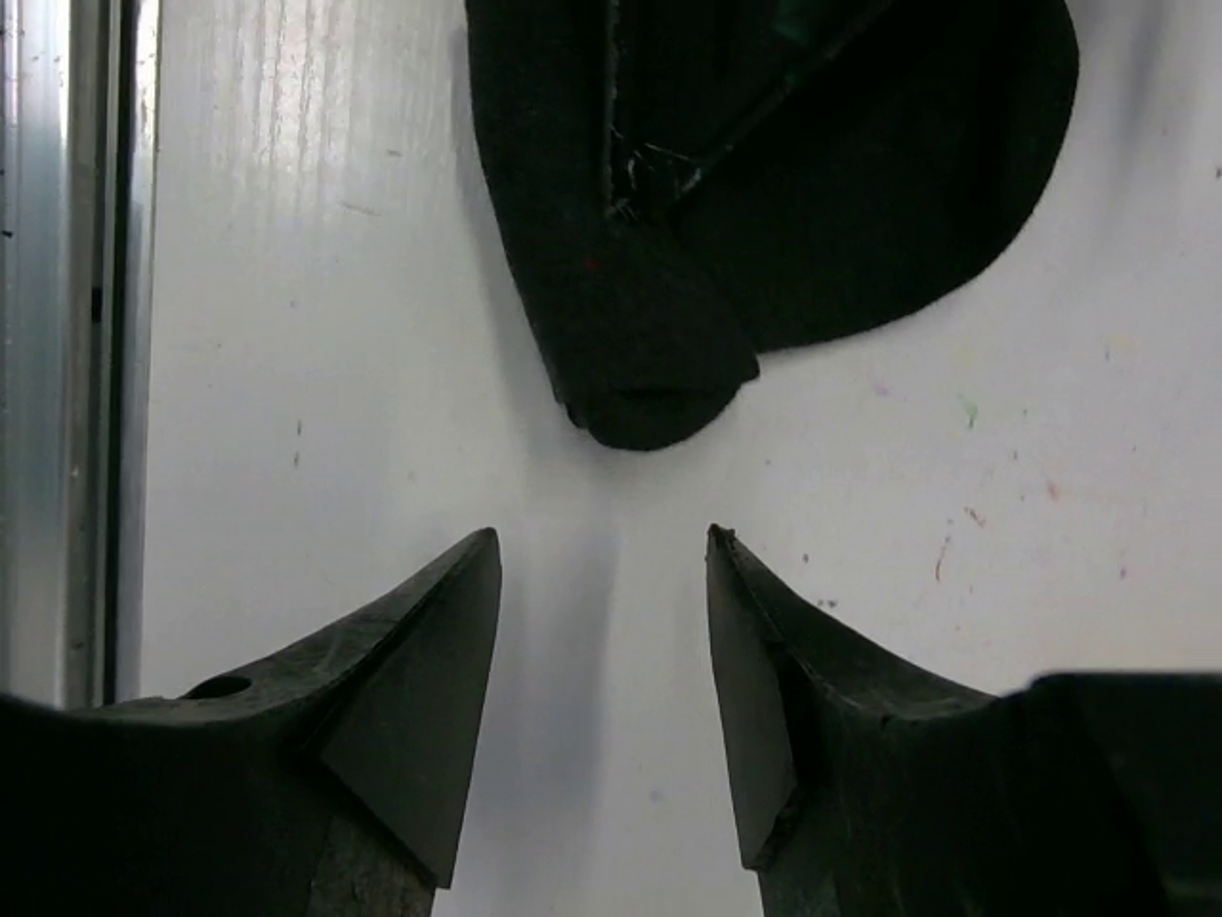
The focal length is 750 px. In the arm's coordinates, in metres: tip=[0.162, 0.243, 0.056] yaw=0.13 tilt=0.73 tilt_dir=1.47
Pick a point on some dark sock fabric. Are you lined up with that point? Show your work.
Dark sock fabric: at (881, 190)
Going straight down, the gripper lands at: (570, 494)
Gap right in the image: about 0.082 m
Gap up in the image: about 0.078 m
Image right, in the arm's axes = (cos(yaw), sin(yaw)) = (cos(0.13), sin(0.13)) = (0.992, 0.130)
Image up, in the arm's axes = (-sin(yaw), cos(yaw)) = (-0.130, 0.992)
Move = gap right * image right + gap up * image up = 0.082 * (0.992, 0.130) + 0.078 * (-0.130, 0.992) = (0.071, 0.088) m
Target = tip + move = (0.162, 0.243) + (0.071, 0.088) = (0.233, 0.331) m
Length of the move = sqrt(0.071^2 + 0.088^2) = 0.113 m
Lined up (within 0.02 m)? 0.113 >= 0.02, so no
